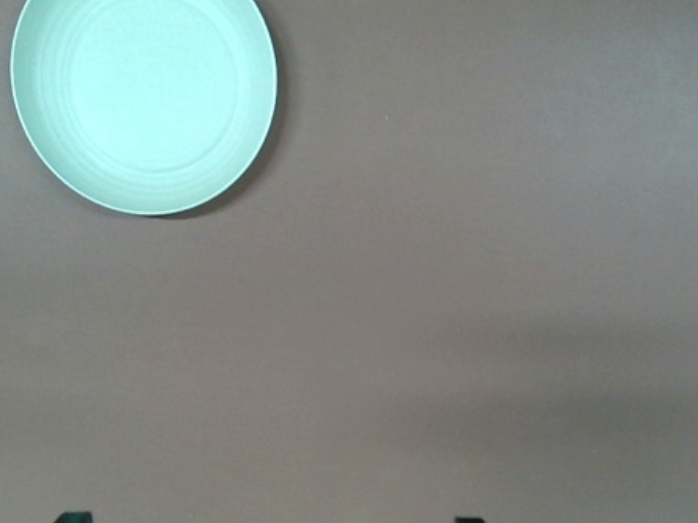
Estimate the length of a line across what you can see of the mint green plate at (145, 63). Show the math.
Physical size ~ 22.6 cm
Opposite edges: (11, 74), (276, 74)
Apparent size = 276 - 11 = 265 px
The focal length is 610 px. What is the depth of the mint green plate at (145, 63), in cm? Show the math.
Depth = focal length * physical size / apparent size = 610 * 22.6 / 265 = 52.0 cm
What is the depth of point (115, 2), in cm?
52.1
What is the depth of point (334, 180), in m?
0.55
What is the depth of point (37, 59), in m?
0.52
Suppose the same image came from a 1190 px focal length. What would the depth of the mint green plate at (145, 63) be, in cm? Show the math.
Depth = focal length * physical size / apparent size = 1190 * 22.6 / 265 = 101.5 cm
